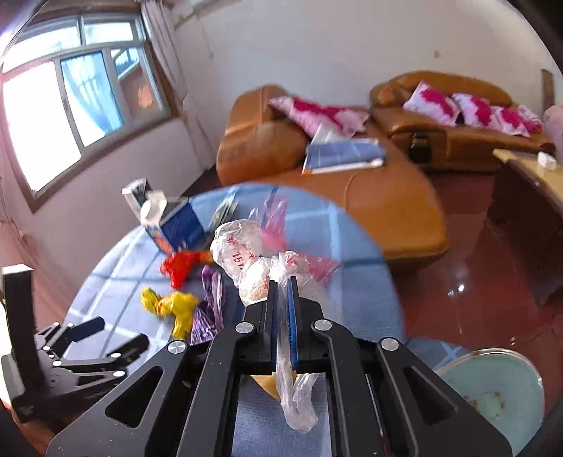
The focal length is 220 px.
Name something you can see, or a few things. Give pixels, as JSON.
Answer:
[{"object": "clear bag", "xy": [246, 260]}]

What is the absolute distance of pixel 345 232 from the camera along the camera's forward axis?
0.883 ft

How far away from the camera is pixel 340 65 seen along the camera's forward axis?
1.725 m

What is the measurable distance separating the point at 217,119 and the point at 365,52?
1.869 meters

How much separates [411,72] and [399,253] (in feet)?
6.918

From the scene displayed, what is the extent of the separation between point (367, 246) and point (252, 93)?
1452 millimetres

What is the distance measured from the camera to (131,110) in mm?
1476

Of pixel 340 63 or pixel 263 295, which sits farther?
pixel 340 63

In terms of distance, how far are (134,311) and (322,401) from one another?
11.26 inches

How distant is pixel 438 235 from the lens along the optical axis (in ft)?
1.841

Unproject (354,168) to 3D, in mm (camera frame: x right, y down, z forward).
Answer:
(325, -265, 867)

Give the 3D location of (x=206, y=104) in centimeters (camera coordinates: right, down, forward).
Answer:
(-86.6, -151.4, 218.2)

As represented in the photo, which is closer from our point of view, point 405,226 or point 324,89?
point 405,226

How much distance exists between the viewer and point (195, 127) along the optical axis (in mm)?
2139

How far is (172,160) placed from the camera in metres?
1.938

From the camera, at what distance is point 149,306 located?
0.235 m

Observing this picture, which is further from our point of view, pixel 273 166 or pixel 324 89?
pixel 324 89

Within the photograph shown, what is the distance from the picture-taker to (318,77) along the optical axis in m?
1.863
